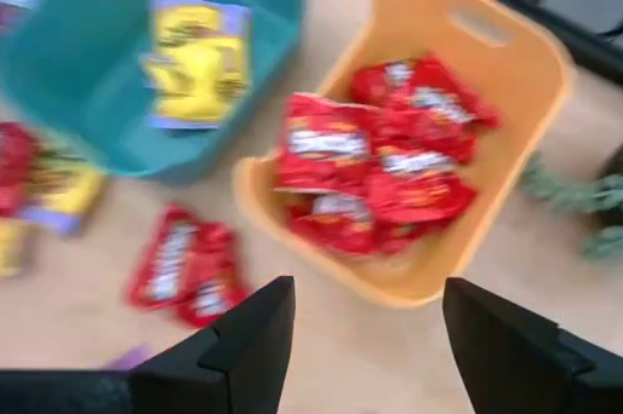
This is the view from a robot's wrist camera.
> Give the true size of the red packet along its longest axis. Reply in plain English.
Around 74 mm, longest side.
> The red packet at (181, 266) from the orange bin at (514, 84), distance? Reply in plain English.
Roughly 276 mm in a straight line.
